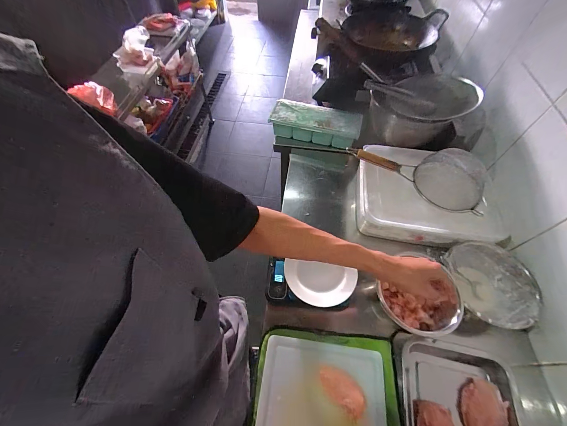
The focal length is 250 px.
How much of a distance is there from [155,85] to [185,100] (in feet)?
0.608

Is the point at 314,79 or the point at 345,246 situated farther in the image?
the point at 314,79

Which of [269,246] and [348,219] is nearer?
[269,246]

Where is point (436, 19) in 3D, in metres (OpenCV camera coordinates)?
(0.520, -0.658, 0.849)

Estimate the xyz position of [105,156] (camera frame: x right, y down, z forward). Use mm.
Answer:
(-132, -42, 185)

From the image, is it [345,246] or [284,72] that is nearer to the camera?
[345,246]

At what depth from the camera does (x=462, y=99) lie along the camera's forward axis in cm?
76.1

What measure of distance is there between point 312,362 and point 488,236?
501mm

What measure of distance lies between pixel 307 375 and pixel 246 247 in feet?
1.032

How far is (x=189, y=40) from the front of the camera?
1.718 m

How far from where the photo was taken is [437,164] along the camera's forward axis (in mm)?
681

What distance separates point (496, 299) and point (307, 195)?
0.561 meters

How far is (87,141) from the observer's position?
6.87 inches

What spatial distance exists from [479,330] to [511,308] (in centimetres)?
10.8

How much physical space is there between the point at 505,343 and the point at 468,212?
12.54 inches

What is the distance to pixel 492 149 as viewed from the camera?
71.3 cm

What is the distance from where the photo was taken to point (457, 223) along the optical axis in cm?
60.9

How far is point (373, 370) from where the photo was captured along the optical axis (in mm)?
504

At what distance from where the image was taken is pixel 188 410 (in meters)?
0.274

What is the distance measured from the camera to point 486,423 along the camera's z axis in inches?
18.17

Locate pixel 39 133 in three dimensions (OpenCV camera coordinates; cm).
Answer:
(-15.2, -4.9, 15.5)

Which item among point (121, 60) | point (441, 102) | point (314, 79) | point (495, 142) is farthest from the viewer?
point (121, 60)

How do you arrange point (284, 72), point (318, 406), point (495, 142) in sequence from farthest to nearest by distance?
1. point (284, 72)
2. point (495, 142)
3. point (318, 406)
